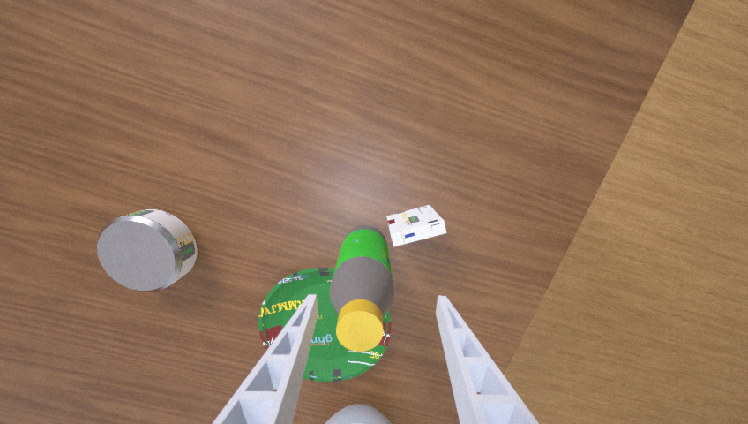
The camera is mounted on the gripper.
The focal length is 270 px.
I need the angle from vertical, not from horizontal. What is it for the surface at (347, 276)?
24 deg

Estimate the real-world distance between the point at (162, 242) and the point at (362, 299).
23 centimetres

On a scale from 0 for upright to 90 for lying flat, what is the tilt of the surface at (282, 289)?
64 deg

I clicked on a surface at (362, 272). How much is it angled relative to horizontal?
66 deg

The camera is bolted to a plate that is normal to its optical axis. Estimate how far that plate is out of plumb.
76 deg

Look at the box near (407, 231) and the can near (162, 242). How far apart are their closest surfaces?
22 centimetres

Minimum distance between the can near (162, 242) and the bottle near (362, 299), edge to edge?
16 centimetres

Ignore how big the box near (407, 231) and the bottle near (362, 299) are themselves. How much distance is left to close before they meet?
1 centimetre

